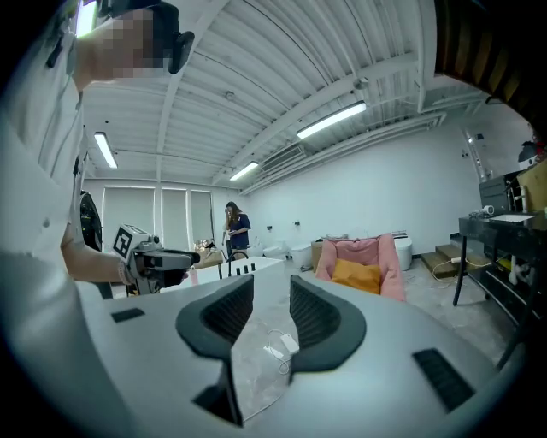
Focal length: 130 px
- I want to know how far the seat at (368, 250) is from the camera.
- Roughly 0.95 m
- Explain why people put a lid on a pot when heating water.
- A lid keeps the heat in, so the water boils faster.
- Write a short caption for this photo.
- Gripper view of a bright workshop
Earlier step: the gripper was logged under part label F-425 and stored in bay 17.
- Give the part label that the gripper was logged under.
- F-425
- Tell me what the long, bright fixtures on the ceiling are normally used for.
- Lighting the room
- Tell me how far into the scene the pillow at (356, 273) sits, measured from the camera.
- Roughly 0.80 m
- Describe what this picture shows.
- A wide-angle view past two dark gripper jaws shows a white-walled room with a pink armchair, a dark workbench on the right, a person standing in the background and another person close by on the left holding a device.
